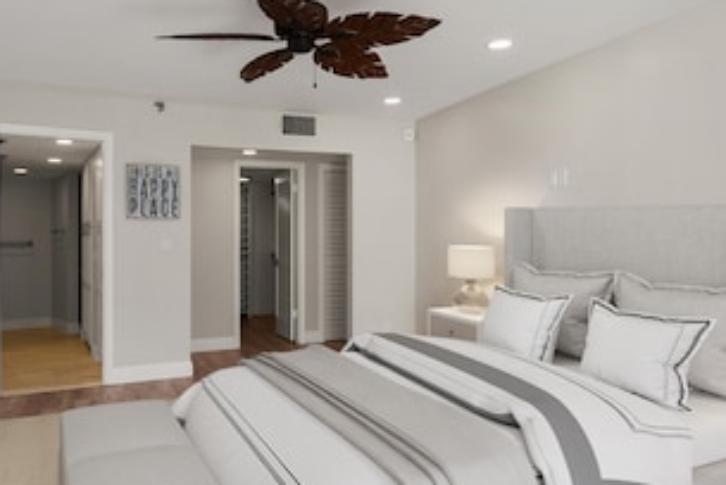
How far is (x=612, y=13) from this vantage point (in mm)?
3574

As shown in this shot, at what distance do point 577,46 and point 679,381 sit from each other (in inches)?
91.7

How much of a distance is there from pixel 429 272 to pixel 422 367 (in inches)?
128

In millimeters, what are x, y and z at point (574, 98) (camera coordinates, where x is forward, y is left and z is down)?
(4337, -1427, -983)

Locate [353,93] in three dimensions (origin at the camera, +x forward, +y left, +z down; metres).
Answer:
(5.08, 0.12, -1.25)

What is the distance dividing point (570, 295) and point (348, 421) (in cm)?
199

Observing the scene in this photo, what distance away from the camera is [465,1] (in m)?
3.28

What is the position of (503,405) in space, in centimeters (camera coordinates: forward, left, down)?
(227, -51, 62)

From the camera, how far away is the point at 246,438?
2174mm

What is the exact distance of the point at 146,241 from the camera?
4970mm

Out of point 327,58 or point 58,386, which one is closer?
point 327,58

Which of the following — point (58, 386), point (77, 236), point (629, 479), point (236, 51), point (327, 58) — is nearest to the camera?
point (629, 479)

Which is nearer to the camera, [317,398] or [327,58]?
[317,398]

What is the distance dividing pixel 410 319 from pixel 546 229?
86.8 inches

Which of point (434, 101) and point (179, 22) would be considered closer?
point (179, 22)

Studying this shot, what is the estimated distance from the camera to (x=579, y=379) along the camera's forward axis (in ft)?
8.72

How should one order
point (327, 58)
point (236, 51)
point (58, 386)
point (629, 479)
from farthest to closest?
point (58, 386) → point (236, 51) → point (327, 58) → point (629, 479)

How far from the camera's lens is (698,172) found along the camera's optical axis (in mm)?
3584

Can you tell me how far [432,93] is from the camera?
5.16 metres

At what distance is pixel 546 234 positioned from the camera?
4.49 metres

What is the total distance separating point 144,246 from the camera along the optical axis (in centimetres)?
497

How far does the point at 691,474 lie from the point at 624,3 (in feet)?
7.95

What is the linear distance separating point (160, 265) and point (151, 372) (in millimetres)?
955
